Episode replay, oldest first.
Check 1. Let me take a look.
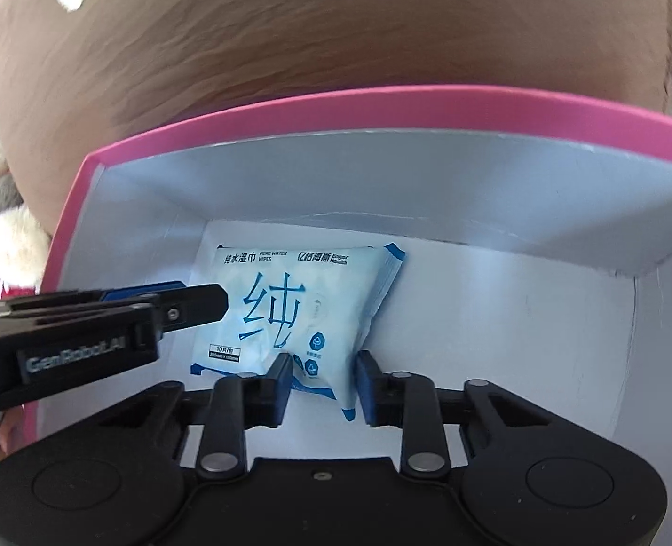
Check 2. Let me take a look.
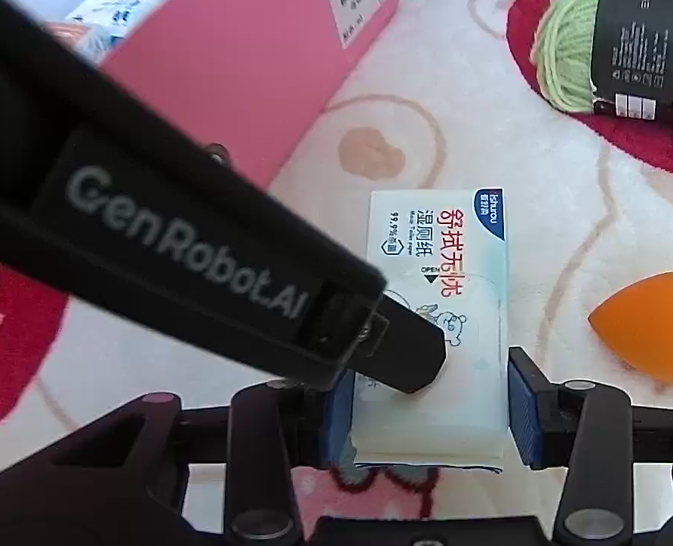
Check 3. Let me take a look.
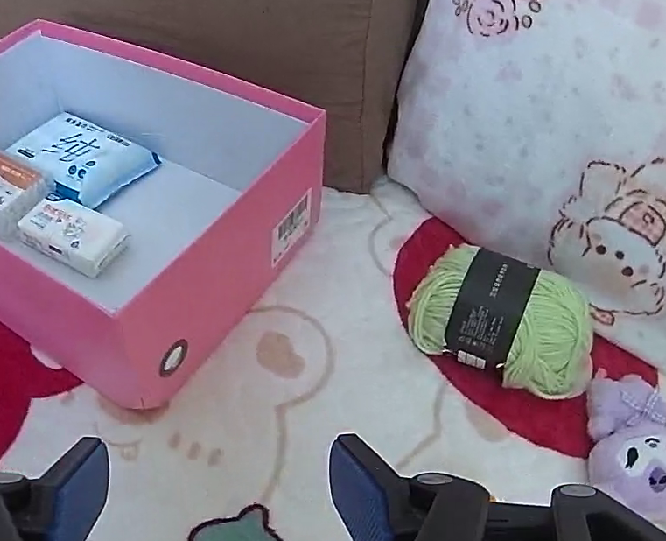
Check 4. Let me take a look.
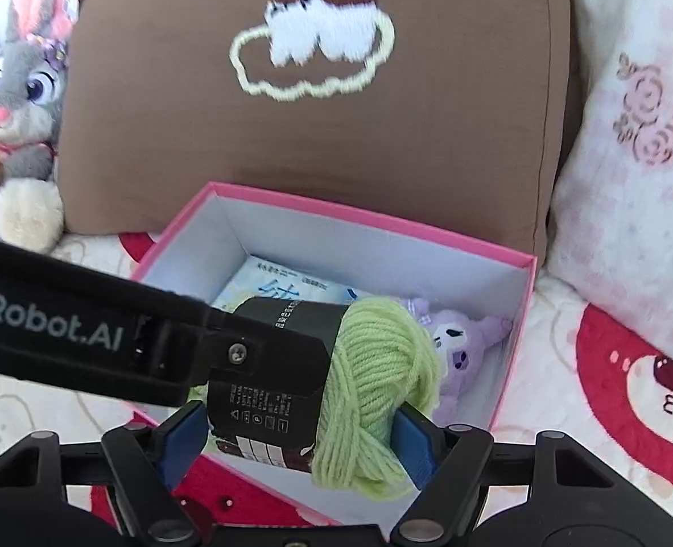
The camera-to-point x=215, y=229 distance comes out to 39.6 centimeters.
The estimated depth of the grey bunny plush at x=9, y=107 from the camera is 44.4 centimeters.
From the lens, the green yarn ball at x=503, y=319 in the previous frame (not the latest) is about 38.9 centimeters away.
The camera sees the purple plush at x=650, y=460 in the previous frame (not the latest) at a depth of 35.5 centimeters.
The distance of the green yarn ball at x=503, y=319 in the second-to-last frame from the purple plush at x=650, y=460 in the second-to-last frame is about 12.9 centimeters.
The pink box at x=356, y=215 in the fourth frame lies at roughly 32.2 centimeters from the camera.
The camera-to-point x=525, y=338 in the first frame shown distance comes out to 14.0 centimeters.
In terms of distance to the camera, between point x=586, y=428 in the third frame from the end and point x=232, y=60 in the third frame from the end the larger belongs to point x=232, y=60 in the third frame from the end.
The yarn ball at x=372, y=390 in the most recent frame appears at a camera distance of 11.7 centimeters.
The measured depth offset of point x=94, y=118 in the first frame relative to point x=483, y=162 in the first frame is 7.6 centimeters.
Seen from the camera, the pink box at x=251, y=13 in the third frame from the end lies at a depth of 21.2 centimeters.
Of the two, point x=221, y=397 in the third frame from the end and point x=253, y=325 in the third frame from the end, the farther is point x=221, y=397 in the third frame from the end.
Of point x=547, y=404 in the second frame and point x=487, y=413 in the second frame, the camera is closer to point x=547, y=404 in the second frame.
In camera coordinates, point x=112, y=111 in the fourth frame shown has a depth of 42.8 centimeters.
